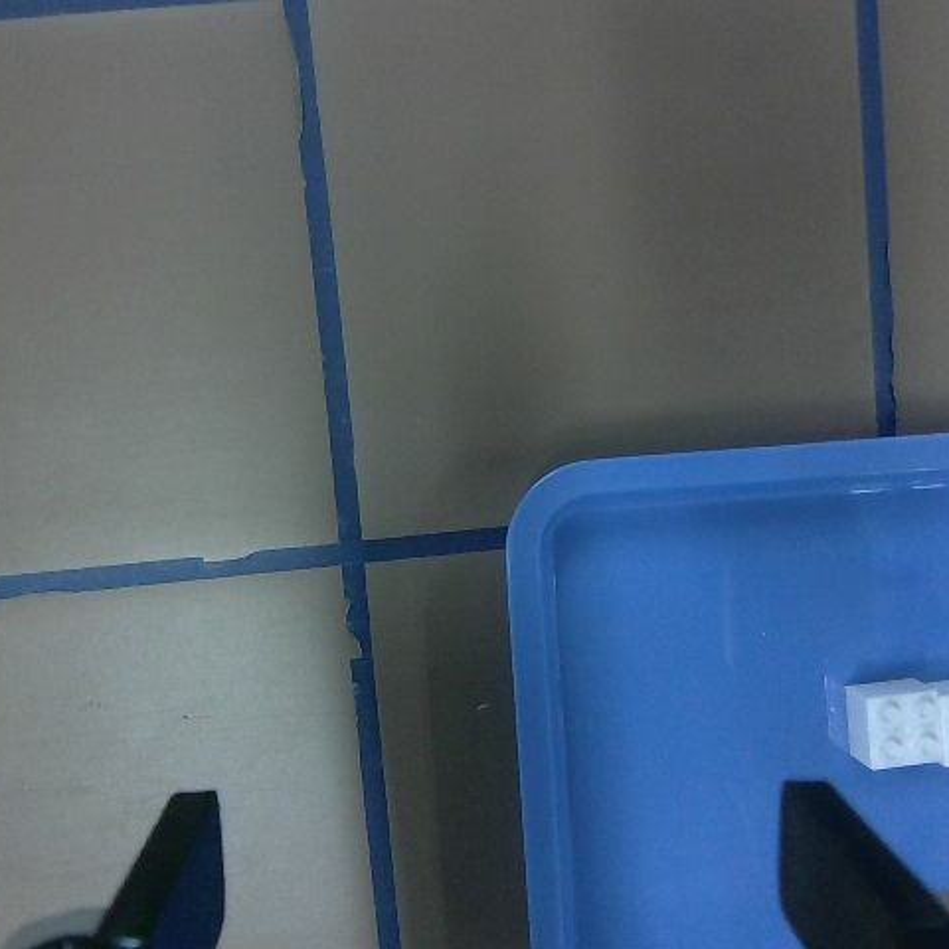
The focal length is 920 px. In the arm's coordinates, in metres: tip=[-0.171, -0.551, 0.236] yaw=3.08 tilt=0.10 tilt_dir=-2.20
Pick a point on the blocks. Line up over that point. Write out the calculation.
Blocks: at (918, 720)
Where the gripper would land: (425, 596)
Gap right in the image: about 0.210 m
Gap up in the image: about -0.055 m
Image right, in the arm's axes = (cos(yaw), sin(yaw)) = (cos(3.08), sin(3.08)) = (-0.998, 0.062)
Image up, in the arm's axes = (-sin(yaw), cos(yaw)) = (-0.062, -0.998)
Move = gap right * image right + gap up * image up = 0.210 * (-0.998, 0.062) + (-0.055) * (-0.062, -0.998) = (-0.206, 0.068) m
Goal = tip + move = (-0.171, -0.551) + (-0.206, 0.068) = (-0.377, -0.483) m
Length of the move = sqrt((-0.206)^2 + 0.068^2) = 0.217 m
Already lined up (within 0.02 m)? 0.217 >= 0.02, so no
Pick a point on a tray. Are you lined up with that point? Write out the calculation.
Tray: at (673, 673)
Where the gripper would land: (425, 596)
Gap right in the image: about 0.109 m
Gap up in the image: about -0.036 m
Image right, in the arm's axes = (cos(yaw), sin(yaw)) = (cos(3.08), sin(3.08)) = (-0.998, 0.062)
Image up, in the arm's axes = (-sin(yaw), cos(yaw)) = (-0.062, -0.998)
Move = gap right * image right + gap up * image up = 0.109 * (-0.998, 0.062) + (-0.036) * (-0.062, -0.998) = (-0.107, 0.043) m
Goal = tip + move = (-0.171, -0.551) + (-0.107, 0.043) = (-0.278, -0.508) m
Length of the move = sqrt((-0.107)^2 + 0.043^2) = 0.115 m
Lined up (within 0.02 m)? 0.115 >= 0.02, so no
